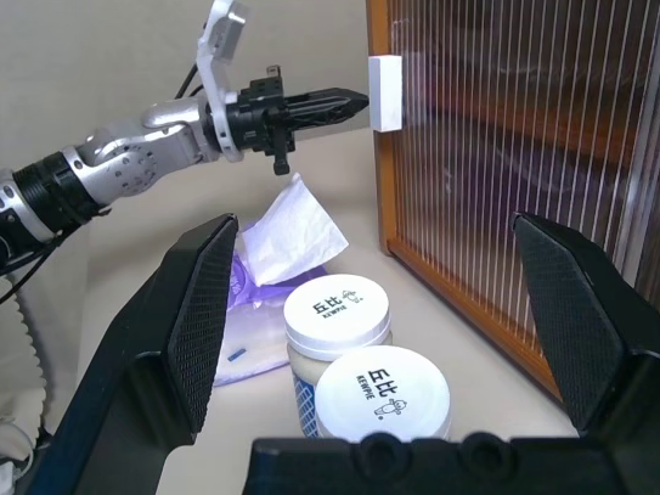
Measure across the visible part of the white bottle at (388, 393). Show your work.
True size ≈ 5.3 cm
Edge pixels: (315, 395), (449, 392)
Size in pixels = √((449 - 315)² + (395 - 392)²) = 134 px
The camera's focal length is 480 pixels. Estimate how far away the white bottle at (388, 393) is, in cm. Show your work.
Distance from the camera = focal length · true size / size in pixels = 480 · 5.3 / 134 = 19.0 cm
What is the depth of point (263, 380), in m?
0.33
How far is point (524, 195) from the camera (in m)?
0.27
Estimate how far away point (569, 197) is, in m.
0.24
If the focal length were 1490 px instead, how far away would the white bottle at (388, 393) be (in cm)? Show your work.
Distance from the camera = focal length · true size / size in pixels = 1490 · 5.3 / 134 = 58.9 cm
